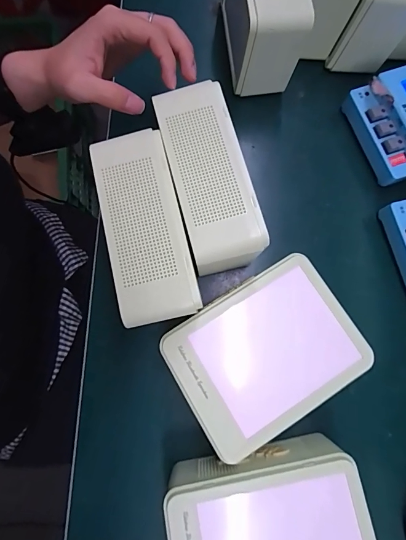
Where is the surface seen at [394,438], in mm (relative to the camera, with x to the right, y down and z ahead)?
(163, 139, 325)

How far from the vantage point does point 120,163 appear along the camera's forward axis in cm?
23.9

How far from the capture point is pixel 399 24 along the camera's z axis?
0.297 meters

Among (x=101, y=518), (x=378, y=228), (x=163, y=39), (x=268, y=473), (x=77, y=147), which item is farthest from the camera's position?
(x=77, y=147)

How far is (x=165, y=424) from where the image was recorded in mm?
332

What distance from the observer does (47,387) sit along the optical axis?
429 millimetres

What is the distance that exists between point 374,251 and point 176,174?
22.2 centimetres

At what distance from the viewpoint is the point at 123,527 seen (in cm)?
31.4

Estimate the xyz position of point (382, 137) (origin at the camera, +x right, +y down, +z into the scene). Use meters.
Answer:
(0.174, -0.133, 0.325)

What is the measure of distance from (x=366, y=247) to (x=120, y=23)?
299 millimetres

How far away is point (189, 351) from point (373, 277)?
198 millimetres

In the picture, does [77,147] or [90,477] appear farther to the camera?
[77,147]

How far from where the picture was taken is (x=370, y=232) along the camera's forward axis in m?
0.350

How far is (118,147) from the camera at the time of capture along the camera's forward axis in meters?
0.243

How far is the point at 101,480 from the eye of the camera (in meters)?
0.318

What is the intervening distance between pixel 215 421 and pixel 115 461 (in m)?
0.113

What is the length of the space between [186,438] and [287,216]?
23.2 centimetres

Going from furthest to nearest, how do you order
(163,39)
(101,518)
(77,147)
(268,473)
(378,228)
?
1. (77,147)
2. (378,228)
3. (101,518)
4. (268,473)
5. (163,39)

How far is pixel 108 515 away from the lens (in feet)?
1.032

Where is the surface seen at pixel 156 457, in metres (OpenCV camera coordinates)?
(-0.042, 0.158, 0.327)

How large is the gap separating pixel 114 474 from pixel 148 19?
37.2 cm

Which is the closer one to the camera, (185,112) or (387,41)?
(185,112)

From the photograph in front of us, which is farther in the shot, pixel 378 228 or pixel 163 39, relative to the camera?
pixel 378 228
